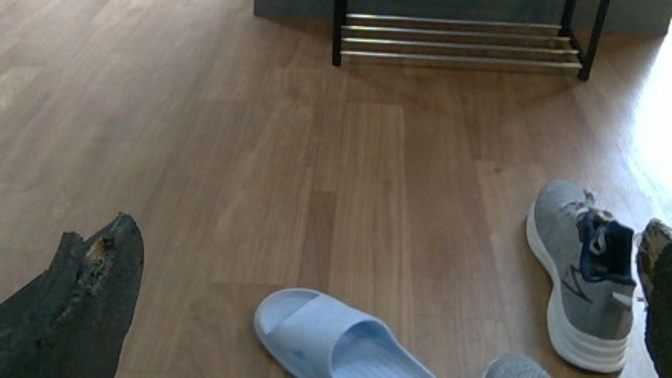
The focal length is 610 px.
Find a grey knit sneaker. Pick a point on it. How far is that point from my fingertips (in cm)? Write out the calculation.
Where the fingertips would meet: at (383, 236), depth: about 10.2 cm
Grey knit sneaker: at (583, 248), depth: about 65.6 cm
Forward = object depth - fingertip depth = 65.6 - 10.2 = 55.4 cm
Right of the fingertips: about 26.6 cm
Down from the fingertips: about 13.1 cm
Straight-line distance = sqrt(forward^2 + right^2 + down^2) = sqrt(55.4^2 + 26.6^2 + 13.1^2) = 62.8 cm
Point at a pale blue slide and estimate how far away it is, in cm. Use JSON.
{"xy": [336, 348], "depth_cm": 62.3}
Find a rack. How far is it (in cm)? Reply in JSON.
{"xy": [522, 46], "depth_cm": 128.8}
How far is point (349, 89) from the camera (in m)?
1.130
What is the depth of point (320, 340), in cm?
62.0
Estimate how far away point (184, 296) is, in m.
0.729
